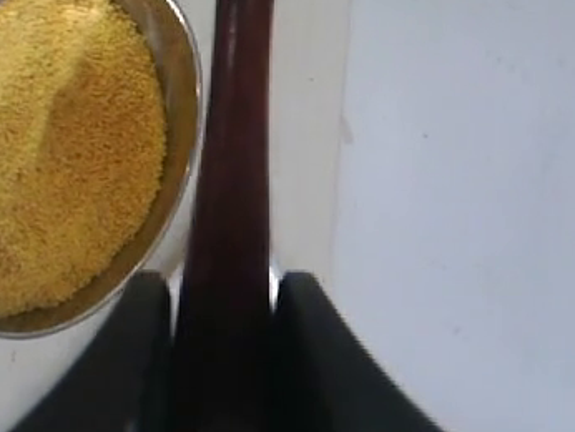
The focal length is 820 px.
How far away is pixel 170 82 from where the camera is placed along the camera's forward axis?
13.48 inches

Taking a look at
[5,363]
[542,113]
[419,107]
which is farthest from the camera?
[419,107]

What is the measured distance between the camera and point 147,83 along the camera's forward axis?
1.121 ft

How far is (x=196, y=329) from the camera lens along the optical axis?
10.1 centimetres

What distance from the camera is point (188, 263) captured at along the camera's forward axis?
0.104m

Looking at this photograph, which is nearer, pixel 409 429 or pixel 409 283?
pixel 409 429

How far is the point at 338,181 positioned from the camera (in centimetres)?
64.4

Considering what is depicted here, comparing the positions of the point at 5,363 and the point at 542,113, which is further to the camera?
the point at 542,113

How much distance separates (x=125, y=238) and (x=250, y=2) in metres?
0.256

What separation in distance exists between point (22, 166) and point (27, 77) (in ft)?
0.114

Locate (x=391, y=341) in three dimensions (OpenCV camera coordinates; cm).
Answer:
(8.1, 9.7, 67.4)

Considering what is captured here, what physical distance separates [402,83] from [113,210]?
29.8 centimetres

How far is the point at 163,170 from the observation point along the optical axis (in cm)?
35.6

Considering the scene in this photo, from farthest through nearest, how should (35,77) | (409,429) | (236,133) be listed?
(35,77) → (236,133) → (409,429)

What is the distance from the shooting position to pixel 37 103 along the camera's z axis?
0.994 ft

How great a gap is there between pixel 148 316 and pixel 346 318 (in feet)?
1.969

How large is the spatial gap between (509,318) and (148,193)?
0.338m

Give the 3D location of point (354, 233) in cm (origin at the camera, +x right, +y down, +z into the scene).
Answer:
(5.2, 1.3, 65.6)

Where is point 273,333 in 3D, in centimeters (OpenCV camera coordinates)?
(-0.2, 1.5, 10.6)

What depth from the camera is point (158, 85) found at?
13.56 inches

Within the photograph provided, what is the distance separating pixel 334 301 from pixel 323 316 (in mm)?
593

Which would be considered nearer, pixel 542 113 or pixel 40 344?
pixel 40 344

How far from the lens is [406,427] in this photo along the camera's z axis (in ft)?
0.270
